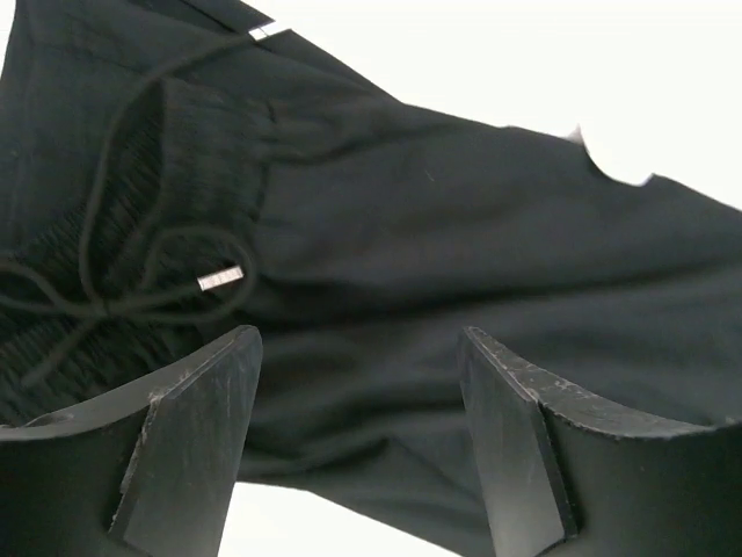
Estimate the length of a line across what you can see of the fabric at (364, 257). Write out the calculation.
Real span ~ 20.1 cm
Endpoints: (298, 487), (409, 107)
Span in the image = sqrt((409 - 298)**2 + (487 - 107)**2) = 396 px
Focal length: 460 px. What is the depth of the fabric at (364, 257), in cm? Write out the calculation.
Depth = focal length * real span / span in the image = 460 * 20.1 / 396 = 23.3 cm
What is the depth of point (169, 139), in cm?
20.2
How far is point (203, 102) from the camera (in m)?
0.20
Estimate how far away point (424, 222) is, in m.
0.21
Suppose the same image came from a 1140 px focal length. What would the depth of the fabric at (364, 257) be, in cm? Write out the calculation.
Depth = focal length * real span / span in the image = 1140 * 20.1 / 396 = 57.9 cm
